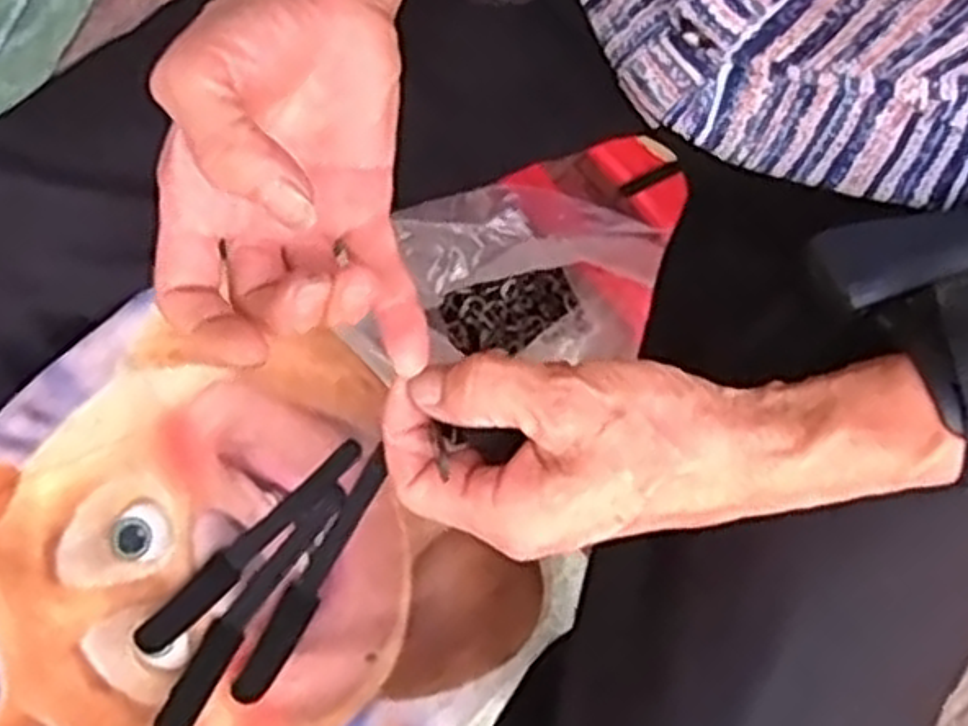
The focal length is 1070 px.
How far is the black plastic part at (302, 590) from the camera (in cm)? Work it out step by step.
Opposite edges: (383, 451), (243, 702)
Physical size ~ 13.4 cm
Size in pixels = sqrt((383 - 243)**2 + (702 - 451)**2) = 287 px
Depth = focal length * physical size / size in pixels = 1070 * 13.4 / 287 = 50.0 cm
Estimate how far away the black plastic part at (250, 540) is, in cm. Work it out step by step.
Opposite edges: (136, 644), (361, 450)
Physical size ~ 14.0 cm
Size in pixels = sqrt((361 - 136)**2 + (644 - 450)**2) = 297 px
Depth = focal length * physical size / size in pixels = 1070 * 14.0 / 297 = 50.4 cm
